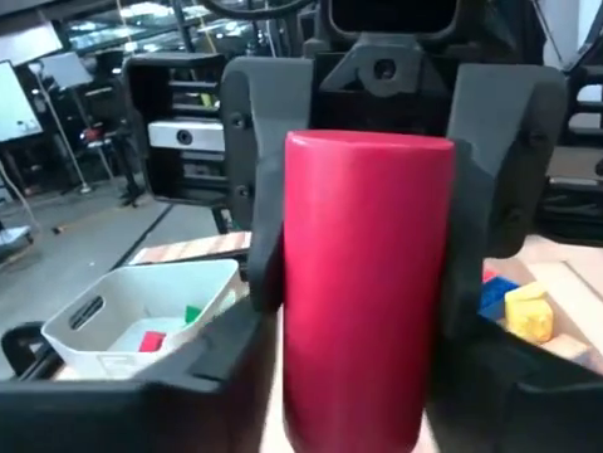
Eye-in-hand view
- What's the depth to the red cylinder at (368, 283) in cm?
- 7.0 cm.
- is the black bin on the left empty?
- the bin is white, and no, it has small red and green pieces in it
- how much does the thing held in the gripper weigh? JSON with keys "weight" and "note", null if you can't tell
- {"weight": null, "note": "can't tell weight from a photo"}
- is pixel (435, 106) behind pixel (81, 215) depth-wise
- Nope.
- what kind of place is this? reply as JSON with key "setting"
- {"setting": "indoor workshop or lab with equipment in the background"}
